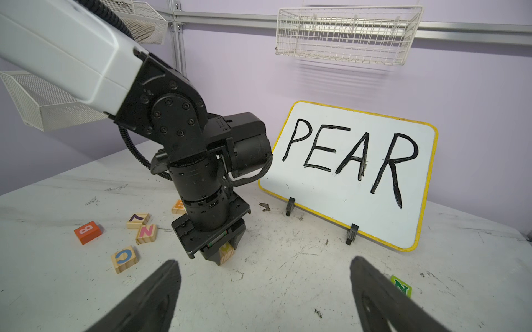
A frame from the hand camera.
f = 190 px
Left or right of the gripper: the block at (89,231)?
Left
How much further along its pointing direction must the tool tip go to reach the level of the block at (89,231)?
Approx. 18.7 cm
